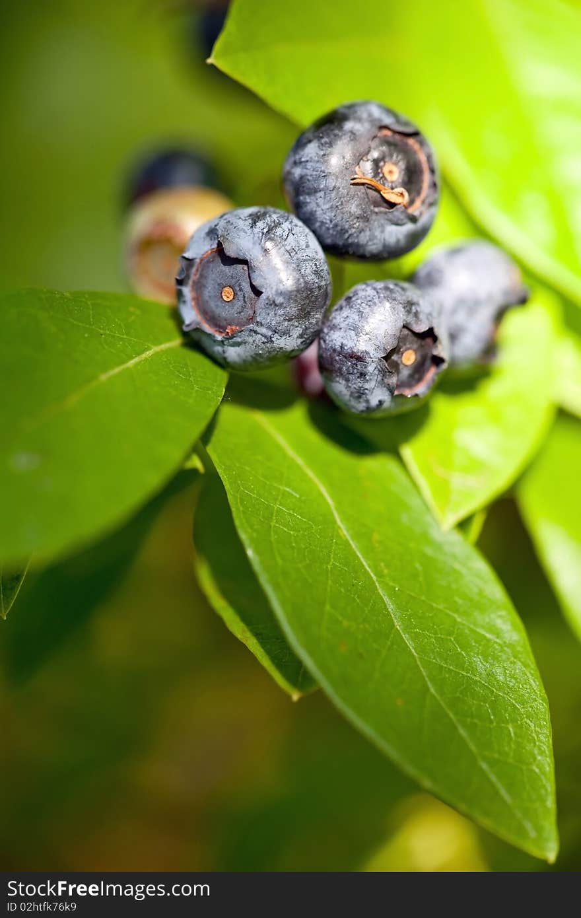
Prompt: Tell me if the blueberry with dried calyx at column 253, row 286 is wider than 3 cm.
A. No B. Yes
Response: A.

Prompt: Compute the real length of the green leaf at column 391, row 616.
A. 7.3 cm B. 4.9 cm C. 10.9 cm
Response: B.

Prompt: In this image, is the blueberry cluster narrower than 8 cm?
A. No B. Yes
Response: B.

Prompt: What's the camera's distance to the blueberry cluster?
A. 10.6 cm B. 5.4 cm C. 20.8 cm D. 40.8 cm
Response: A.

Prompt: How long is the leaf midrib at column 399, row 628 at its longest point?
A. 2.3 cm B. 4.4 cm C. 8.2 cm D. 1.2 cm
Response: B.

